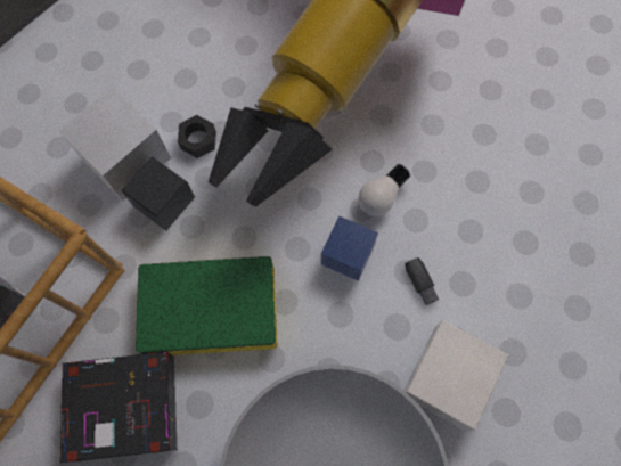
The USB stick at pixel (422, 280) has a depth from the camera of 0.548m.
Comparing the spot at pixel (580, 145) with the spot at pixel (438, 406), the nearer to the camera is the spot at pixel (438, 406).
Looking through the camera, the spot at pixel (393, 203) is about 0.563m away.
Measured from the camera, the spot at pixel (392, 122) is 0.605m away.
The Euclidean distance from the cube at pixel (349, 247) to the bulb at pixel (382, 191) measures 0.059m.
